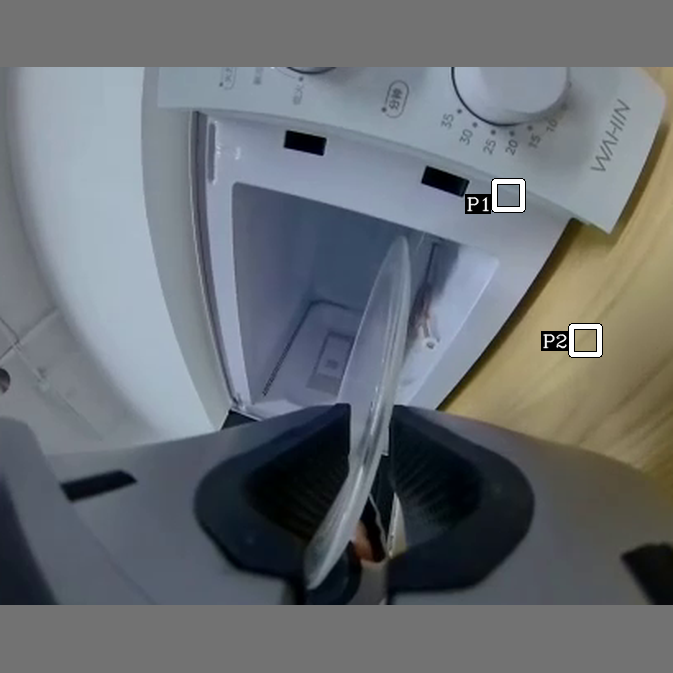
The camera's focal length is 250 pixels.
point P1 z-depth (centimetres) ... 10
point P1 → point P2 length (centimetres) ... 9
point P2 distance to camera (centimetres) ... 10
